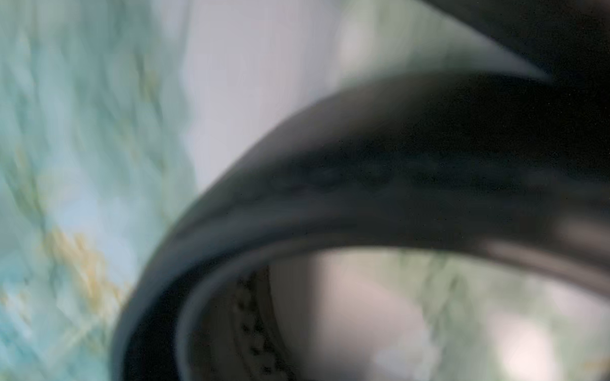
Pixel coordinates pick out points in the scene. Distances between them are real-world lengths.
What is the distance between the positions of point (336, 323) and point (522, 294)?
3.6 cm

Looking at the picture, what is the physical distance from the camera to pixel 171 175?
0.07 meters

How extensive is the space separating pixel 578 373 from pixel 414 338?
1.20 inches

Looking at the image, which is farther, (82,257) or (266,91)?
(82,257)

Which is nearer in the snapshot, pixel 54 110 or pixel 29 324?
pixel 54 110

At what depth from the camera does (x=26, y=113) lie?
73 millimetres

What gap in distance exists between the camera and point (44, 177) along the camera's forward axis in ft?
0.26

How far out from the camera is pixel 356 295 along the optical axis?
0.07m

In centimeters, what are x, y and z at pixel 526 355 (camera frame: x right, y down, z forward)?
(4.4, 3.1, 6.8)

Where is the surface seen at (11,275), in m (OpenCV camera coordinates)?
(-0.092, 0.025, 0.102)

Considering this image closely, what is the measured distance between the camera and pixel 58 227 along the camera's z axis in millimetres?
86

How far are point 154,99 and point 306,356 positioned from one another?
0.07 meters

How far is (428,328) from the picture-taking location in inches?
2.78

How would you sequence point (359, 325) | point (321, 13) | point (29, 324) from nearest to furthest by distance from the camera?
1. point (321, 13)
2. point (359, 325)
3. point (29, 324)

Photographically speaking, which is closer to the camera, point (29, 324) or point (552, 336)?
point (552, 336)

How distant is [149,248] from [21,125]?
0.04 m

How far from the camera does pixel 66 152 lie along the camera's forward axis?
0.07 metres

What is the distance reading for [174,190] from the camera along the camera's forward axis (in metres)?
0.07

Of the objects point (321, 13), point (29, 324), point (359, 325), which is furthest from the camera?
point (29, 324)

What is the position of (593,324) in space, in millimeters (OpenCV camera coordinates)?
(51, 23, 62)

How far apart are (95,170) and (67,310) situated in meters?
0.06

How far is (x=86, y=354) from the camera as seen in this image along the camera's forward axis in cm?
11.1

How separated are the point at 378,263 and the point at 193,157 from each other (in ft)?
0.14
